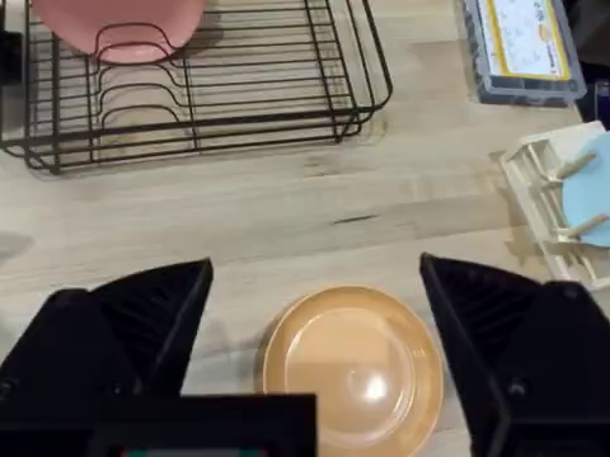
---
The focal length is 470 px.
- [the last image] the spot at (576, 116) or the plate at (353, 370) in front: the plate at (353, 370)
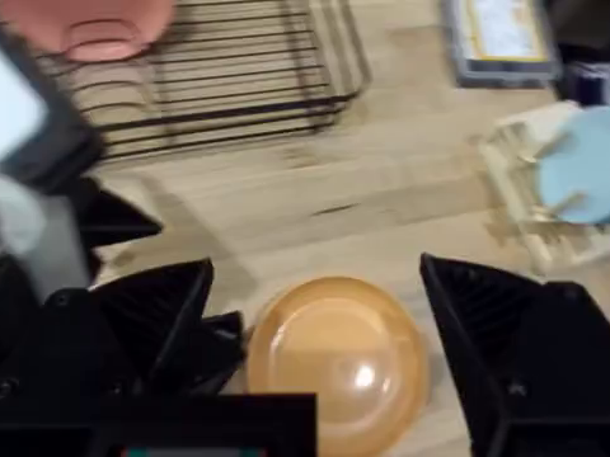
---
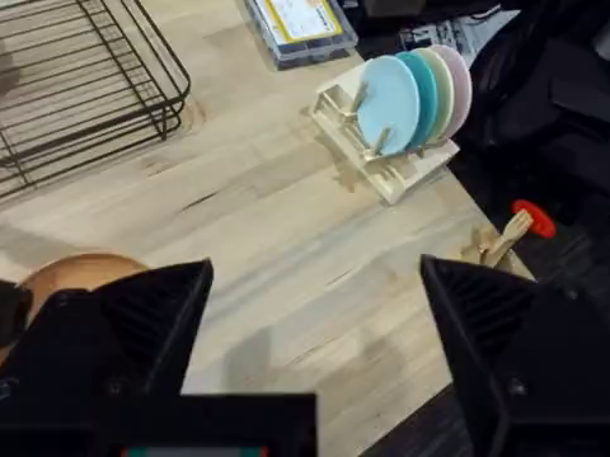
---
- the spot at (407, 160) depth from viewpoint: 609 mm
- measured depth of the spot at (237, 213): 588 mm
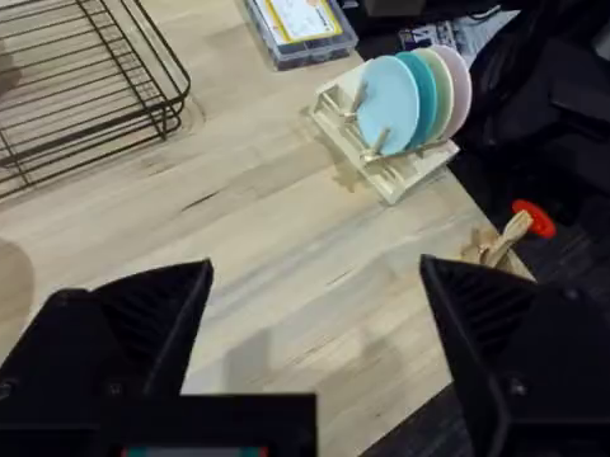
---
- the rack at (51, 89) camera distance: 607 mm
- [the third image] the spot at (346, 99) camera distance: 633 mm
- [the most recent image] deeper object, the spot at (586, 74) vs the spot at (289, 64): the spot at (586, 74)
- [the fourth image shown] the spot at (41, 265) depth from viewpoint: 518 mm
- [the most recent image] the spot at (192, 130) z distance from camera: 624 mm
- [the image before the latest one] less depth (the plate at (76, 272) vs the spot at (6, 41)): the plate at (76, 272)
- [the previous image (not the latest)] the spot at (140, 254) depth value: 545 mm
